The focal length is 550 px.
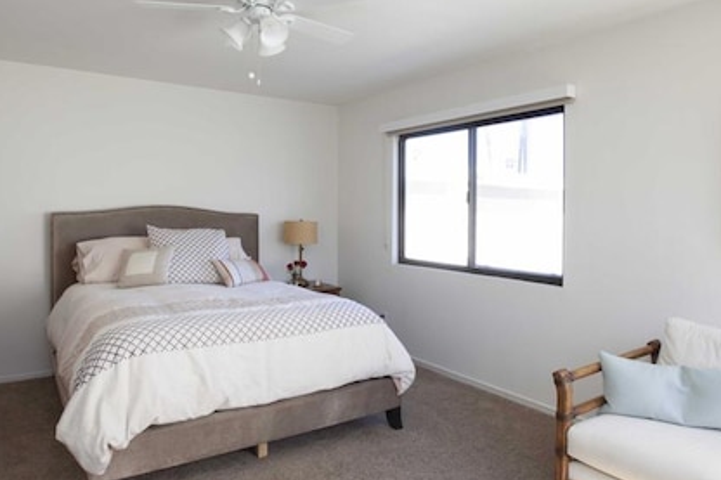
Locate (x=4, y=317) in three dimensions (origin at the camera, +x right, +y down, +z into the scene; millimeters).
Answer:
(-2652, 573, 4140)

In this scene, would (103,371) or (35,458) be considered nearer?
(103,371)

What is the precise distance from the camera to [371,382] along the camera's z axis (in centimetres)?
318

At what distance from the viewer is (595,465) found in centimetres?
226

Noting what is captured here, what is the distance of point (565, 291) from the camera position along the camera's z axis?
3455 mm

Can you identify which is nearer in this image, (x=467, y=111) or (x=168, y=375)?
(x=168, y=375)

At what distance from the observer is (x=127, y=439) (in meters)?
2.37

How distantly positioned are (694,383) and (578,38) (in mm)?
2081

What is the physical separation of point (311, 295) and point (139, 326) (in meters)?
1.20

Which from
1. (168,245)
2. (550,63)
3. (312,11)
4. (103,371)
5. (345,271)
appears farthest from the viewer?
(345,271)

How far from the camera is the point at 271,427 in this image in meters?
2.82

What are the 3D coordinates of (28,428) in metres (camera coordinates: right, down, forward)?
(-1.95, 1.10, 3.30)

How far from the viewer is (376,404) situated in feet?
10.5

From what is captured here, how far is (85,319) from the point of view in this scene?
2994 mm

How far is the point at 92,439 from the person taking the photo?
90.3 inches

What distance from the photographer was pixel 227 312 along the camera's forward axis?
289cm

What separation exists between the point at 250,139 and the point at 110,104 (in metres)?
1.23

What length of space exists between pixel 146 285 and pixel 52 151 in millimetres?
1394

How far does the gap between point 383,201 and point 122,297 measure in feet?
7.93

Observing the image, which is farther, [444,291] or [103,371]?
[444,291]

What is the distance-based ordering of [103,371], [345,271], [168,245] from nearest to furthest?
[103,371]
[168,245]
[345,271]

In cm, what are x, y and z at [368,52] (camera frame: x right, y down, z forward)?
(5, -128, 366)

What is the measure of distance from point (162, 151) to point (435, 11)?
279 centimetres
